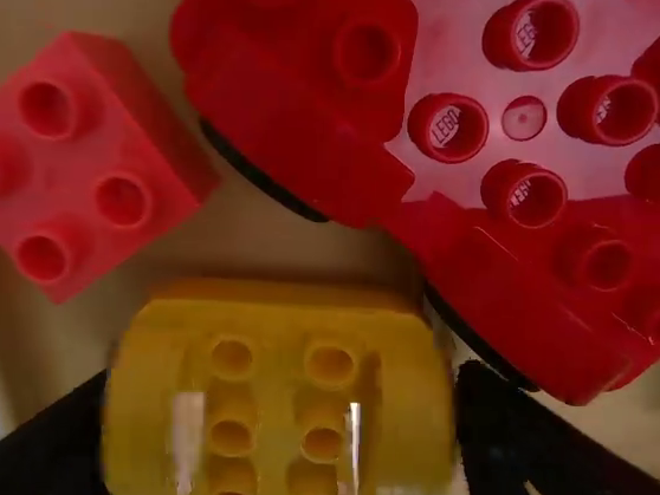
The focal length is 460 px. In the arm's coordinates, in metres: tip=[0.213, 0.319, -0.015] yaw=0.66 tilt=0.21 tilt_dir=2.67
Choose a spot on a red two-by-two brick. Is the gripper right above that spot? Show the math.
Red two-by-two brick: at (68, 163)
Spot straight below the gripper: (294, 389)
Gap right in the picture: about -0.033 m
Gap up in the picture: about 0.049 m
Picture right, in the arm's axes = (cos(yaw), sin(yaw)) = (cos(0.66), sin(0.66)) = (0.790, 0.613)
Picture up, in the arm's axes = (-sin(yaw), cos(yaw)) = (-0.613, 0.790)
Move = gap right * picture right + gap up * picture up = -0.033 * (0.790, 0.613) + 0.049 * (-0.613, 0.790) = (-0.056, 0.018) m
Goal = tip + move = (0.213, 0.319) + (-0.056, 0.018) = (0.157, 0.337) m
Distance to move = sqrt((-0.056)^2 + 0.018^2) = 0.059 m
Lined up (within 0.02 m)? 0.059 >= 0.02, so no
